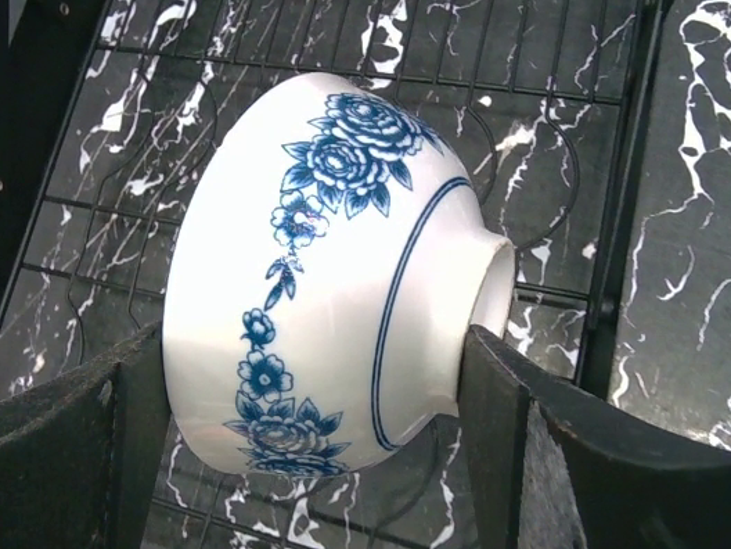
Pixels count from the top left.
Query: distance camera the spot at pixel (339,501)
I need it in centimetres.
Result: Roughly 27.5 centimetres.
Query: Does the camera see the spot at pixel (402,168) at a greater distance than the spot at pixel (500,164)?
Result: Nope.
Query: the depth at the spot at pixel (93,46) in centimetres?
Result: Roughly 31.8 centimetres.
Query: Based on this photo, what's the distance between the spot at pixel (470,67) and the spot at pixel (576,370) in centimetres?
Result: Roughly 15.9 centimetres.
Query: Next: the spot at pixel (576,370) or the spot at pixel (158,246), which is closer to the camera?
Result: The spot at pixel (576,370).
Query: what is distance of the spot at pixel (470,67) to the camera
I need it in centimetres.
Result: Roughly 30.8 centimetres.
